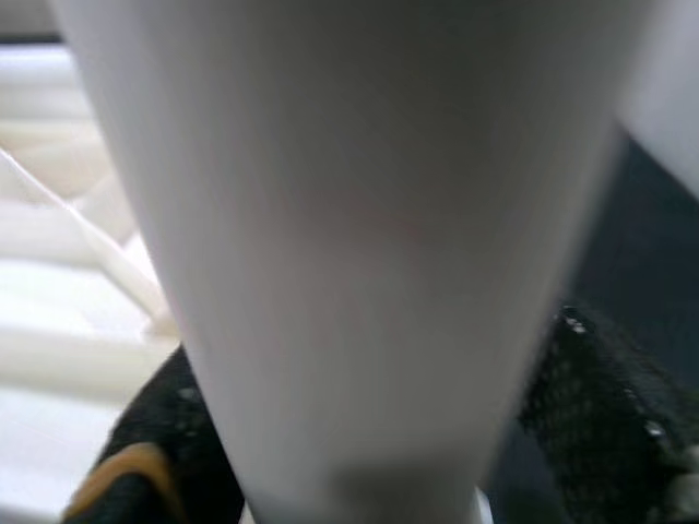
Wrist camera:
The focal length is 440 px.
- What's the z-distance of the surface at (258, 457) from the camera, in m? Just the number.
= 0.061
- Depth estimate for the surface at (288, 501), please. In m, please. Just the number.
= 0.062
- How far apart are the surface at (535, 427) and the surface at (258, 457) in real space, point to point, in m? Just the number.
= 0.044
